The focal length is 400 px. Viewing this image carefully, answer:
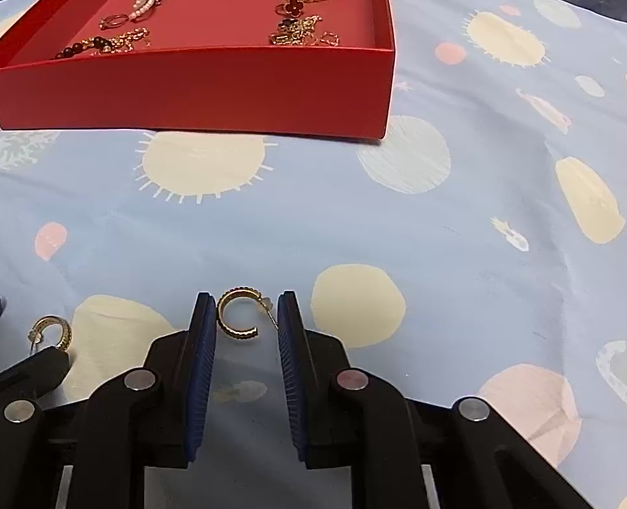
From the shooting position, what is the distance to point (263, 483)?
4.52 inches

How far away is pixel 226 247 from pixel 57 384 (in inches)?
3.39

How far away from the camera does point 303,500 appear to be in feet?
0.369

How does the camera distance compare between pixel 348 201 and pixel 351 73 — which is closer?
pixel 351 73

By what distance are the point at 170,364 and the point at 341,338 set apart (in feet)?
0.224

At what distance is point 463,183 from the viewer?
0.172m

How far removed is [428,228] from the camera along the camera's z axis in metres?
0.162

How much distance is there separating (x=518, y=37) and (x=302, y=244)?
0.234m

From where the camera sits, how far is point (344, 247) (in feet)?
0.519

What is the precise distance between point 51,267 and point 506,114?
0.782 feet

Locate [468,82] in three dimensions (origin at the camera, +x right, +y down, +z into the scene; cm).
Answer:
(9.3, -9.4, 20.4)

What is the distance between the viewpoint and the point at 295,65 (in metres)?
0.146

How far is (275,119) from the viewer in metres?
0.174

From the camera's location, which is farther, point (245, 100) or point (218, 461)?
point (245, 100)

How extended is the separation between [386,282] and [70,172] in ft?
0.528

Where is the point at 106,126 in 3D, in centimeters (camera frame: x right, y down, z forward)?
(-11.0, -6.7, 18.7)

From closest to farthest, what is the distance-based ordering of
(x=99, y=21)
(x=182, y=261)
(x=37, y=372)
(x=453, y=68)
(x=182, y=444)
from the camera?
(x=182, y=444), (x=37, y=372), (x=182, y=261), (x=453, y=68), (x=99, y=21)

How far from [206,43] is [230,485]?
244 mm

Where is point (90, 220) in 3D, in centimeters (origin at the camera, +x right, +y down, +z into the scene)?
(-10.0, -1.3, 16.1)

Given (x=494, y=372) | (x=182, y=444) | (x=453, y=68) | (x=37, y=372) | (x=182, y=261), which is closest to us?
(x=182, y=444)

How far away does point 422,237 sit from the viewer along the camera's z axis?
0.160m

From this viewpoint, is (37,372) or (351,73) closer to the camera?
(37,372)

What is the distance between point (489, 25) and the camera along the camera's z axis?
243mm
